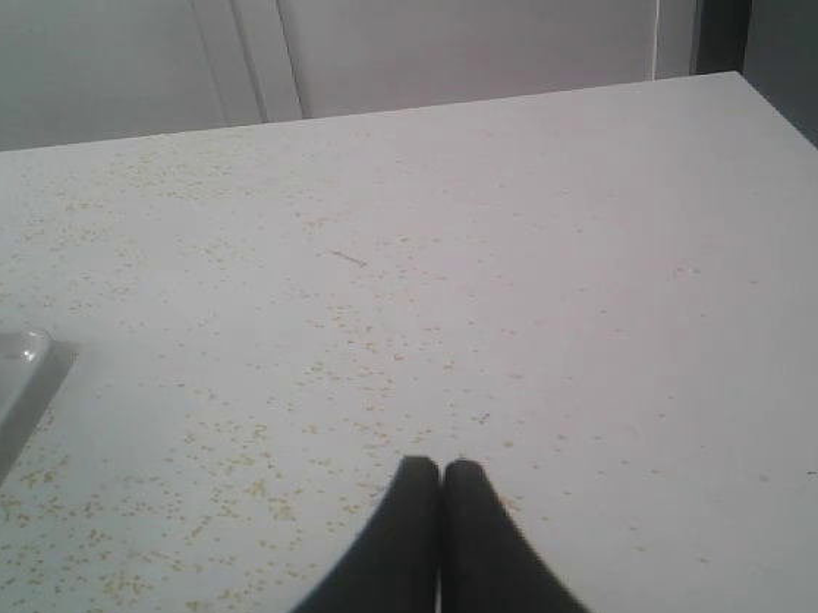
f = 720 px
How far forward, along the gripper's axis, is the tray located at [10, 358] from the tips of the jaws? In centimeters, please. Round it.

Estimated 29cm.

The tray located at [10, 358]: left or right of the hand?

Should be left.

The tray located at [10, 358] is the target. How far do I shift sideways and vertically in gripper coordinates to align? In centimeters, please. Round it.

It's 24cm to the left and 9cm down in the gripper's frame.

